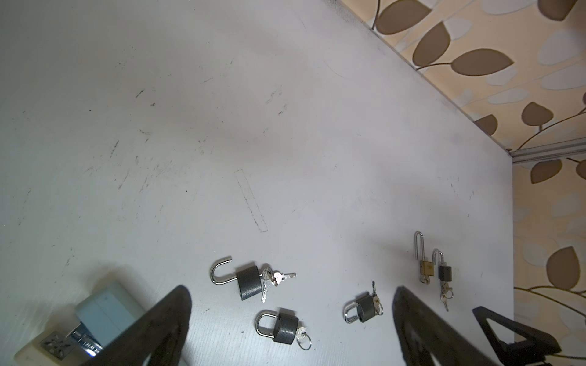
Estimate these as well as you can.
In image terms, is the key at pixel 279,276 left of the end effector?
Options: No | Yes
Yes
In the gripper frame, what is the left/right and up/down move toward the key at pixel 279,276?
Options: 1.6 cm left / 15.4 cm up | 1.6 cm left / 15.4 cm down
1.6 cm left / 15.4 cm down
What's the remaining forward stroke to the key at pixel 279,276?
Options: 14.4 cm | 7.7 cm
14.4 cm
